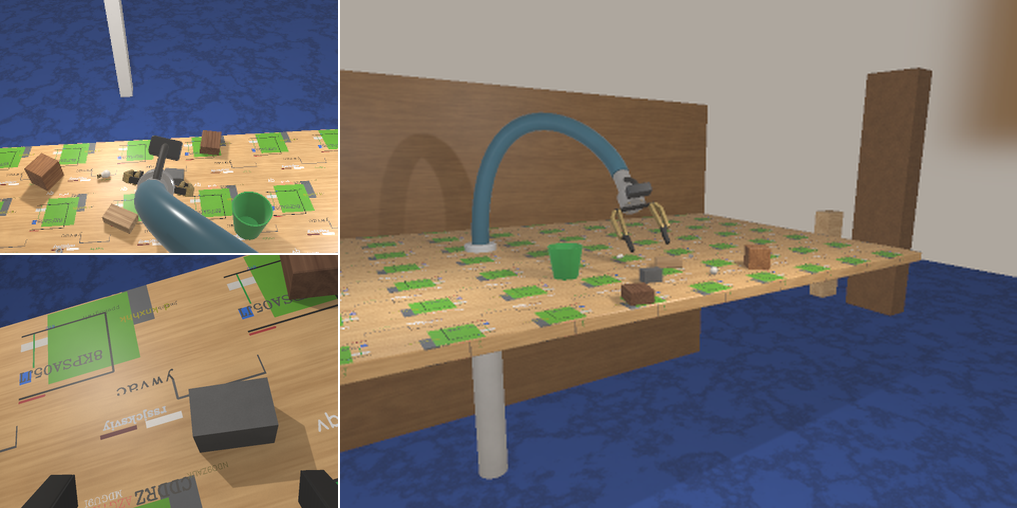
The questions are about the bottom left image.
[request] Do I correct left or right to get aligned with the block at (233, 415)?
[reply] right
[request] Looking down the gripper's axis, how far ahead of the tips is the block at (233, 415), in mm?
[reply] 61 mm
